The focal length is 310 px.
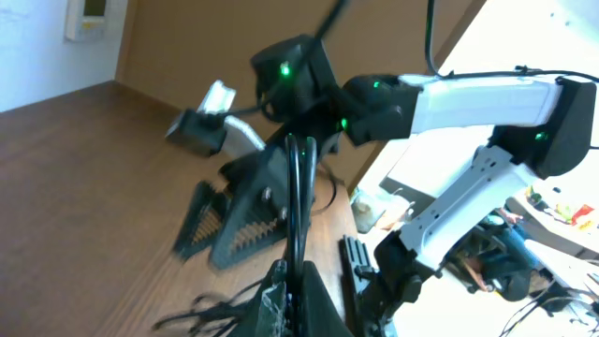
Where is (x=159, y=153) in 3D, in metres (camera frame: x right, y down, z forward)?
(-0.325, -0.037, 0.700)

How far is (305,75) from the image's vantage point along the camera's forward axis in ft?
0.943

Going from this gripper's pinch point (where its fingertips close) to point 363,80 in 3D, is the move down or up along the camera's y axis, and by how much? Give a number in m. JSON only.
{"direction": "up", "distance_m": 0.130}

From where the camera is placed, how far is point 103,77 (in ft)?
2.836

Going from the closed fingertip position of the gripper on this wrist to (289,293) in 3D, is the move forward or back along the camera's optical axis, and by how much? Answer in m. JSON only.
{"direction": "back", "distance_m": 0.021}

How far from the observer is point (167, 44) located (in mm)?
882

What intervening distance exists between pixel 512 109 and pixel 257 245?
323 millimetres

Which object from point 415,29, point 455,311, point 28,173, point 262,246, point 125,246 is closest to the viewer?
point 262,246

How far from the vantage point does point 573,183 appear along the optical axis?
8.095ft

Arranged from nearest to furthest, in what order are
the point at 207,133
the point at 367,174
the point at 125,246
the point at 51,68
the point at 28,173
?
the point at 207,133 < the point at 125,246 < the point at 28,173 < the point at 51,68 < the point at 367,174

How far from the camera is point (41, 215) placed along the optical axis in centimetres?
43.4

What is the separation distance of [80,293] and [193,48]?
72.1 centimetres

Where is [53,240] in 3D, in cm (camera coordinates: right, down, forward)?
(-33.6, 9.7, 41.1)

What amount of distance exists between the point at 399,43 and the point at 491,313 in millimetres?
2281

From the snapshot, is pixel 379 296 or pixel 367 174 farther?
pixel 367 174

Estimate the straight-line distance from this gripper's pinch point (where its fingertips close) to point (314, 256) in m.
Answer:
0.559

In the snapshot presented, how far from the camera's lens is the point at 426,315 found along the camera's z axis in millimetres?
1898

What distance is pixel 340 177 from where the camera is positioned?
40.87 inches

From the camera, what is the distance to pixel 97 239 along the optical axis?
1.447 ft

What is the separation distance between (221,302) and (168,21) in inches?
30.87

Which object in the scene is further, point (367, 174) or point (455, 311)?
point (455, 311)

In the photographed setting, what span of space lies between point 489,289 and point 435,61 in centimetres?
228.0

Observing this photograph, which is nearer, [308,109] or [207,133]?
[207,133]

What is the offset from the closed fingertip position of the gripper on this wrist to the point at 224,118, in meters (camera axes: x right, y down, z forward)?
(-0.067, -0.079, 0.176)

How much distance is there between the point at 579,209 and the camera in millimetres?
2514

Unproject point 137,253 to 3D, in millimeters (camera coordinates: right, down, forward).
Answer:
(-244, 126, 452)

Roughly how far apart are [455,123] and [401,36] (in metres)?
0.590
